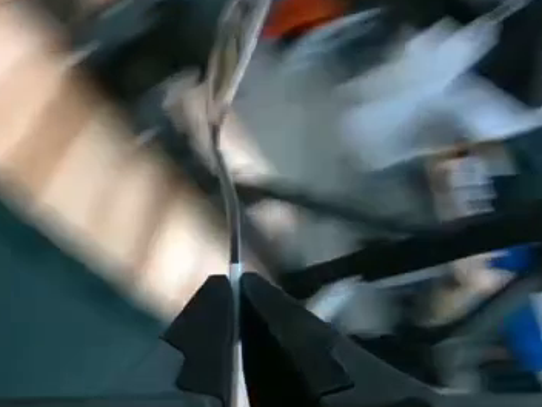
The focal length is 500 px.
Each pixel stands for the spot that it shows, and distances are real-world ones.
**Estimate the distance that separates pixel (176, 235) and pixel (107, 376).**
7.4 inches or so.

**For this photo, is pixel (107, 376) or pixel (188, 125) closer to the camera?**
Going with pixel (107, 376).

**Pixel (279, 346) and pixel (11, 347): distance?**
Somewhere around 12.5 inches.

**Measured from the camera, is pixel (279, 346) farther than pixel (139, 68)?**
No.

